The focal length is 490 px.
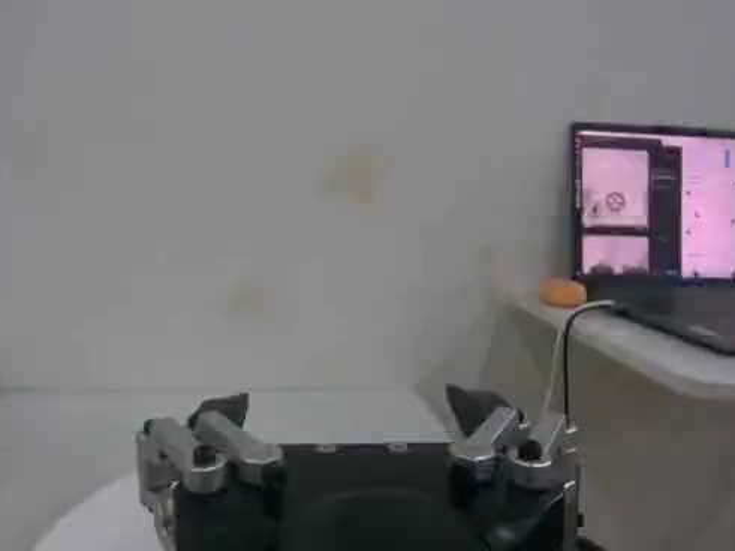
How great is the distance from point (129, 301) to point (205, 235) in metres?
0.142

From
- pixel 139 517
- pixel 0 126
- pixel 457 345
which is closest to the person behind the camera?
pixel 139 517

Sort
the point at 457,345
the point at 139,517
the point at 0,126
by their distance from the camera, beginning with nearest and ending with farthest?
the point at 139,517 → the point at 0,126 → the point at 457,345

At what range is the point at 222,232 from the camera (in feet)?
2.192

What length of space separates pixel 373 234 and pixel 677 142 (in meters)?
0.495

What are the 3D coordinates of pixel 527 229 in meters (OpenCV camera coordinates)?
(0.241, -0.069, 0.765)

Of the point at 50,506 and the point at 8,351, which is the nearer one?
the point at 50,506

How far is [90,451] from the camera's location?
0.522 metres

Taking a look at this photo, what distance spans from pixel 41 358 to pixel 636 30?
0.987m

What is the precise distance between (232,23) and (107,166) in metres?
0.253

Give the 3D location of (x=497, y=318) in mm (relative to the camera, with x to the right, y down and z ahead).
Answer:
(200, 66, 777)

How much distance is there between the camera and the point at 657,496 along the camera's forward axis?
33.27 inches

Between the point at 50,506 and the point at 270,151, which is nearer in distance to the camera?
the point at 50,506

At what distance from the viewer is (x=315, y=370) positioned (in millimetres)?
727

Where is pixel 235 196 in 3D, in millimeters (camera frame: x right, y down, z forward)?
(-183, -108, 665)

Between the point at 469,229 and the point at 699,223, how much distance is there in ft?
1.187

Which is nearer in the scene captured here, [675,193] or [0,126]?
[0,126]

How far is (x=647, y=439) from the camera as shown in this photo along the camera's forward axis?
821 mm

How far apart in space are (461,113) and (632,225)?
12.18 inches

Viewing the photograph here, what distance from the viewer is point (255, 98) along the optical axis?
2.136 feet

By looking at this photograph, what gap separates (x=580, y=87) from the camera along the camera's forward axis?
2.460 feet

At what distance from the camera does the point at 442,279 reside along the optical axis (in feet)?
2.454

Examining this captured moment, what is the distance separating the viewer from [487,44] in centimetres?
71.0
